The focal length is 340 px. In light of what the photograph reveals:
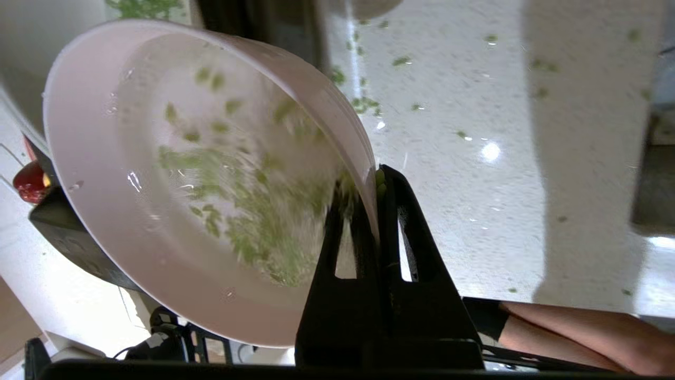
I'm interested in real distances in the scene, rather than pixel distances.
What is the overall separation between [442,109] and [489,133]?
51 mm

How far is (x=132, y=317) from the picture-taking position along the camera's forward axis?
0.720 metres

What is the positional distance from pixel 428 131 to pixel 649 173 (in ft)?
0.644

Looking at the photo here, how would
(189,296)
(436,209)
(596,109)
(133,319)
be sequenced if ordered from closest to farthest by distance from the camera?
(189,296) → (596,109) → (436,209) → (133,319)

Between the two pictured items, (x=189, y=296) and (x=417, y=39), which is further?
(x=417, y=39)

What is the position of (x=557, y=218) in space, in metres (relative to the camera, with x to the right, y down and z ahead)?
(0.222, 0.028, 0.341)

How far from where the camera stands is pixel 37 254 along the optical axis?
0.764 meters

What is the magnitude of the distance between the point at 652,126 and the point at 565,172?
0.236 feet

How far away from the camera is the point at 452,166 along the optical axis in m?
0.360

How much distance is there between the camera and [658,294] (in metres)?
0.340

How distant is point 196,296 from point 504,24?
31.5cm

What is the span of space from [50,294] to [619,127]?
1132 millimetres

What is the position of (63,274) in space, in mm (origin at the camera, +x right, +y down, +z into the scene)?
(-620, 190, 754)

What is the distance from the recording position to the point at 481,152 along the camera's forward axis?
0.342m

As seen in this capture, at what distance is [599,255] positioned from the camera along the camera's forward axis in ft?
1.120

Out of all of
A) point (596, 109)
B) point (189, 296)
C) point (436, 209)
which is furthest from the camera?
point (436, 209)

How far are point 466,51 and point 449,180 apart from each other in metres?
0.130

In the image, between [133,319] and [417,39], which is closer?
[417,39]

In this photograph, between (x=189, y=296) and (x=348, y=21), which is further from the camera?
(x=348, y=21)

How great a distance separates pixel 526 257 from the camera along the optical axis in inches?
14.64

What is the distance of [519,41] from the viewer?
290 mm

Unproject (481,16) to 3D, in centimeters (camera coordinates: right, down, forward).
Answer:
(12.4, -15.2, 29.2)

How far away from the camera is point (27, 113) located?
25.0cm
